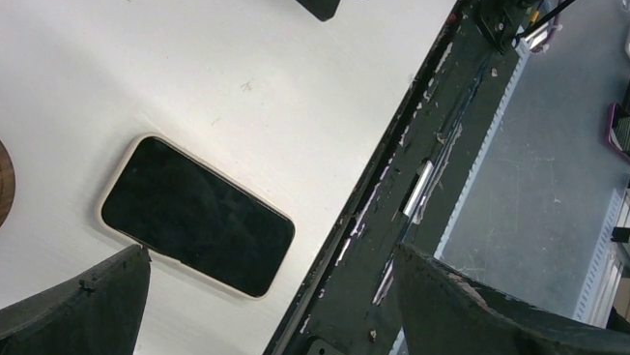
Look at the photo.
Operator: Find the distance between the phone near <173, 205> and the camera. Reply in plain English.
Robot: About 0.297 metres from the camera.
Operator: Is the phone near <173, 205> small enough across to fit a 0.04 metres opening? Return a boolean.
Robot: False
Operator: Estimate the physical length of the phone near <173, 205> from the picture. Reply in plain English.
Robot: About 0.146 metres.
